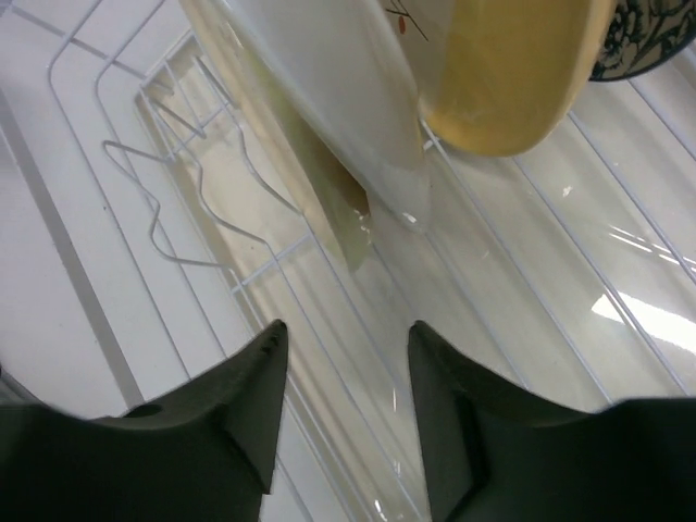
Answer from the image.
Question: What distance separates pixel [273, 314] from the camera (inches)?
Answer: 12.0in from the camera.

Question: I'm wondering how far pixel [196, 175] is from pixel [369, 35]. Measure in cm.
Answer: roughly 25.3cm

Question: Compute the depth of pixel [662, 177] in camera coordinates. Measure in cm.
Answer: Estimated at 22.0cm.

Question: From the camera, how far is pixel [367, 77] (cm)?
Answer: It's about 10.6cm away.

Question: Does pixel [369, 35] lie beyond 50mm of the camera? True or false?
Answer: true

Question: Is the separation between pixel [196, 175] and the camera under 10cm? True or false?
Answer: false

